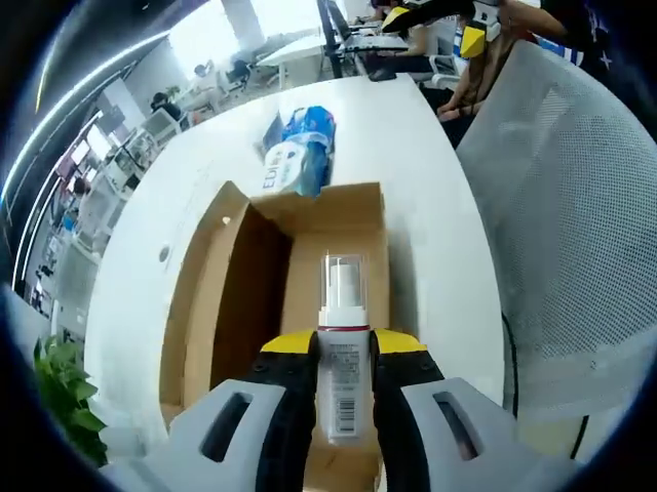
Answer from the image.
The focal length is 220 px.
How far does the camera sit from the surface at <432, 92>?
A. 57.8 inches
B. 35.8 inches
B
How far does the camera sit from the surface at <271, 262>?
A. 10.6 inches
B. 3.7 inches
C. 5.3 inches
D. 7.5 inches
A
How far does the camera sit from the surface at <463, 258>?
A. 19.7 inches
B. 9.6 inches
B
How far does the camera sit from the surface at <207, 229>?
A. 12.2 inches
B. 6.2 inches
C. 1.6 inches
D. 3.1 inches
A
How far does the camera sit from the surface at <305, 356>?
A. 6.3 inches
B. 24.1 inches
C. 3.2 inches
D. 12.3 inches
C
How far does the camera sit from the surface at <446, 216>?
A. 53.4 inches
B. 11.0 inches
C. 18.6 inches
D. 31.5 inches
B
